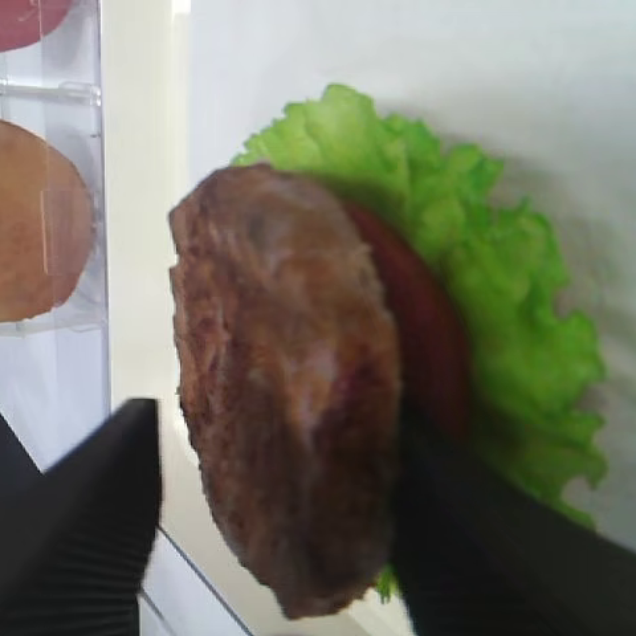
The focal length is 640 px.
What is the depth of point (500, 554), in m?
0.068
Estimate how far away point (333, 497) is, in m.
0.100
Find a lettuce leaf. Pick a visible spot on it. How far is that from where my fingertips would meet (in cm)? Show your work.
Where the fingertips would meet: pixel (271, 430), depth ≈ 12.2 cm
Lettuce leaf: pixel (496, 259), depth ≈ 11.1 cm
Forward = object depth − fingertip depth = 11.1 − 12.2 = -1.1 cm
Right of the fingertips ≈ 3.8 cm
Down from the fingertips ≈ -3.2 cm
Distance = √(forward² + right² + down²) = √((-1.1)² + 3.8² + (-3.2)²) = 5.1 cm
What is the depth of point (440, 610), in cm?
8.6
